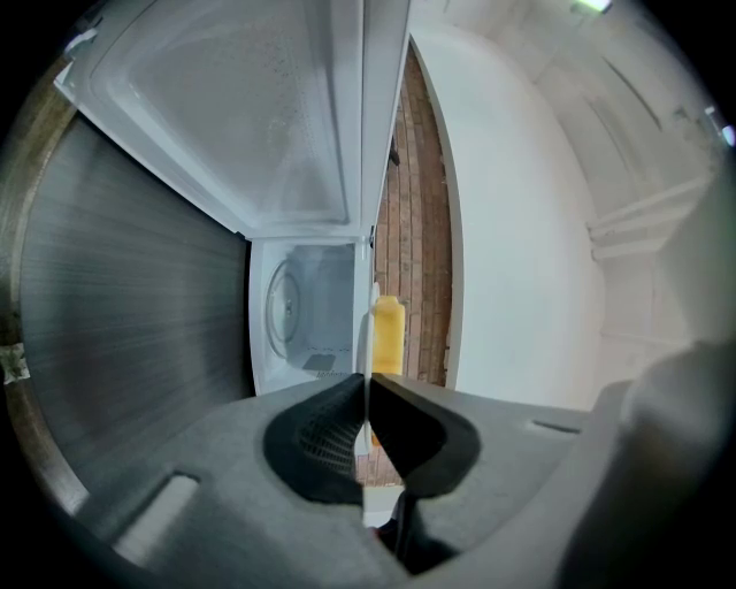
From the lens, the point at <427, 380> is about 80.9 centimeters away.
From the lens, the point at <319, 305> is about 55.9 centimeters away.
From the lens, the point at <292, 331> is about 44.2 centimeters away.
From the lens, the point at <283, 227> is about 26.1 centimeters away.
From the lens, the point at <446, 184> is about 79.8 centimeters away.
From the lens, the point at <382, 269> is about 80.2 centimeters away.
